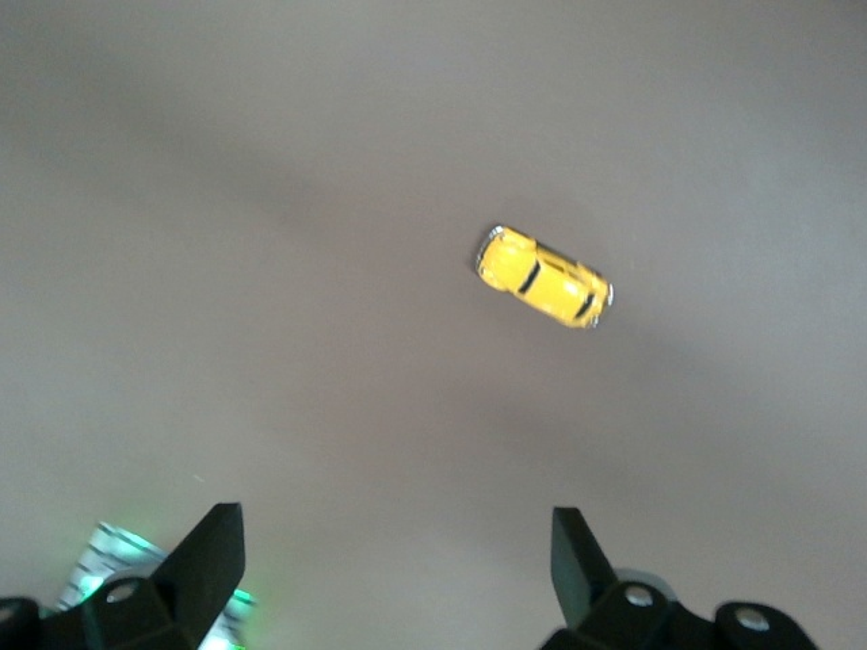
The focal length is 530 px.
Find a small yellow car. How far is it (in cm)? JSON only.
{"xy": [512, 263], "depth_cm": 40.5}
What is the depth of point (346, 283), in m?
0.46
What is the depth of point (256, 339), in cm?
48.5
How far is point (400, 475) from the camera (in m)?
0.53
